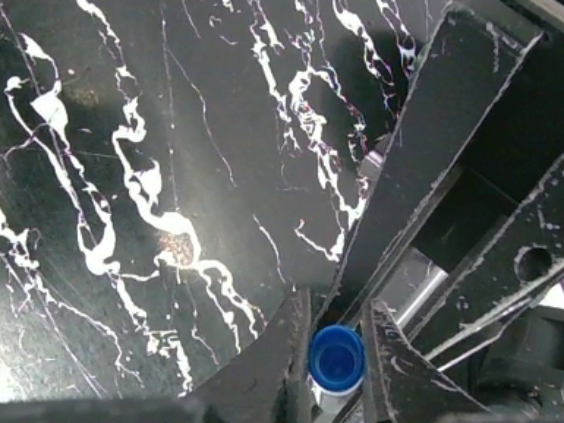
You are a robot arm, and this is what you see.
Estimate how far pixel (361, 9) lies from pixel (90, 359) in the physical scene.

13 inches

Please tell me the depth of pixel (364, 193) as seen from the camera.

18 inches

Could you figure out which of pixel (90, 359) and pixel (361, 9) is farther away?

pixel (361, 9)

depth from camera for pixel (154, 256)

13 inches

